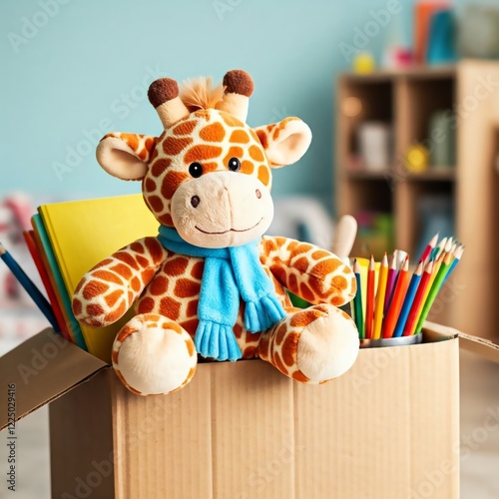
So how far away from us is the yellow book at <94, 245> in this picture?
46.6 inches

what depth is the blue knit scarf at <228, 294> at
41.1 inches

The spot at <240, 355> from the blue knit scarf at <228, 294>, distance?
2.0 inches

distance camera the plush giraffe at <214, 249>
41.4 inches

